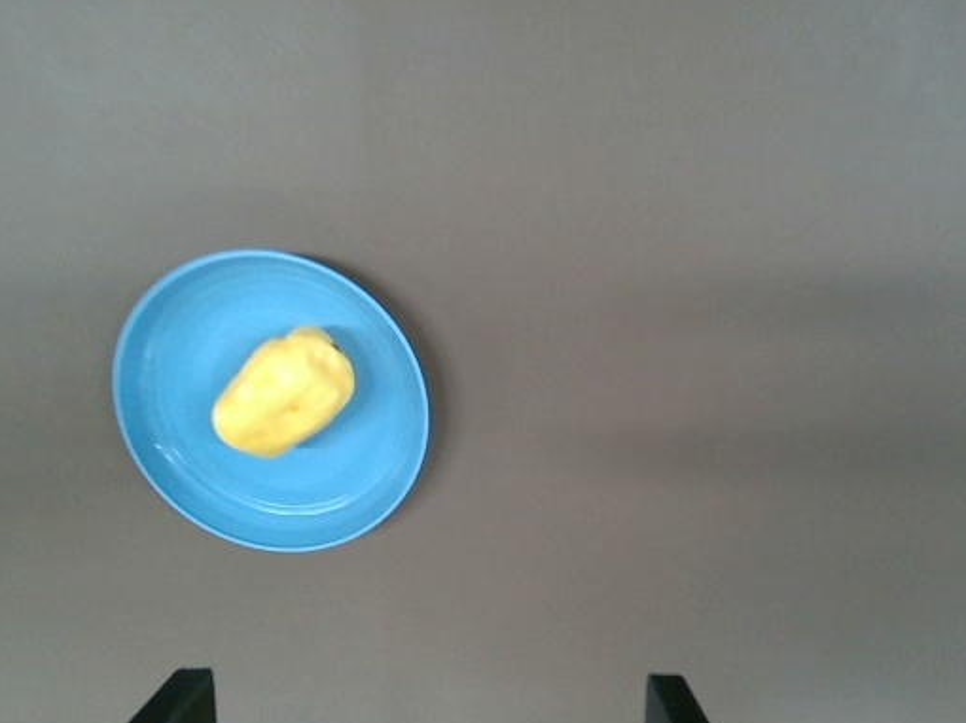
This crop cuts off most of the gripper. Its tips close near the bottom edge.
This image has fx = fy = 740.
> How much should the hand move in the plane at right angles to the fingers to point right at the yellow potato? Reply in plain English.
The in-plane displacement between the gripper axis and the yellow potato amounts to 9.6 centimeters to the left and 5.0 centimeters up.
> From the tips of the fingers, how far forward along the approach axis is the light-blue plate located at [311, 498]? Reply in plain English.
To be level with the light-blue plate, the gripper must still advance 33.1 centimeters.
> How much more forward travel do the fingers need to be level with the yellow potato? Reply in plain English.
The remaining forward travel before the fingers are even with the yellow potato is 26.3 centimeters.
> Tell me the sideways offset of the light-blue plate relative to the end effector. Reply in plain English.
Compared with the fingertips, the light-blue plate sits off to the side by 10.4 centimeters to the left.
